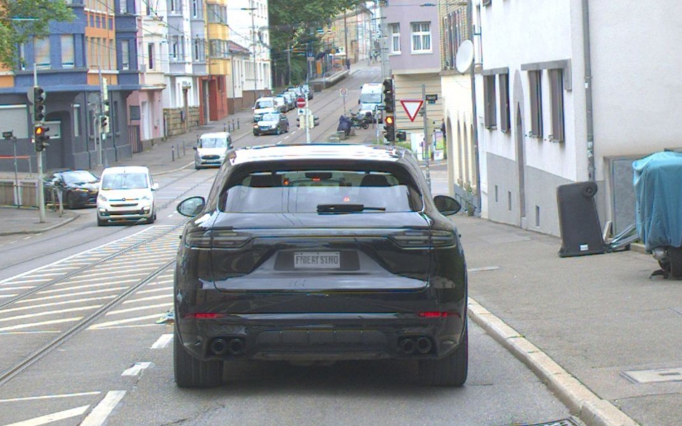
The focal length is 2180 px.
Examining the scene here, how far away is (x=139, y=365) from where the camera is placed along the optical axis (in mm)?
17155

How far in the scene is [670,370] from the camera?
578 inches

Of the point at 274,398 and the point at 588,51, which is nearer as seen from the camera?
the point at 274,398

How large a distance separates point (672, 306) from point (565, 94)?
19.0 metres

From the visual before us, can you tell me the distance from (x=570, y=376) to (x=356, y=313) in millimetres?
2048

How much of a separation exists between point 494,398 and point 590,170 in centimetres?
2192

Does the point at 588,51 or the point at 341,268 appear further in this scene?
the point at 588,51

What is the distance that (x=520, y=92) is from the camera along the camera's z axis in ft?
160

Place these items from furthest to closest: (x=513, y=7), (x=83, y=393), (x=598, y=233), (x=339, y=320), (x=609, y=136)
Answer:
1. (x=513, y=7)
2. (x=609, y=136)
3. (x=598, y=233)
4. (x=83, y=393)
5. (x=339, y=320)

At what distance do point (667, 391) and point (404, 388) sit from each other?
2002 millimetres

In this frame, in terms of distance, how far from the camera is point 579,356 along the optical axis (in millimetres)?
16198

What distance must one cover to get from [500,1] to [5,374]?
36.4 m

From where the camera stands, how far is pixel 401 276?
44.8ft

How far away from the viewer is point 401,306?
44.8 feet

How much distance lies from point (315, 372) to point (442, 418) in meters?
1.10

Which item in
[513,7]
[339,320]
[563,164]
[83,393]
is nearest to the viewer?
[339,320]

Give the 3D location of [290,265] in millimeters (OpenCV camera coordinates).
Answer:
(-311, 325, 13541)

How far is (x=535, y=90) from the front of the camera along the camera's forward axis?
149 feet

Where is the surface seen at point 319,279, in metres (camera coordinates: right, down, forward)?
(-0.13, 0.41, 13.48)

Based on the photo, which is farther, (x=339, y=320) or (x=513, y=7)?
(x=513, y=7)

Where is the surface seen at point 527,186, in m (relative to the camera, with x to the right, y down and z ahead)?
(4.06, -0.57, 47.47)

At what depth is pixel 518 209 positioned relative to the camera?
5044cm

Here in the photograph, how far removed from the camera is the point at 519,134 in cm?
4924
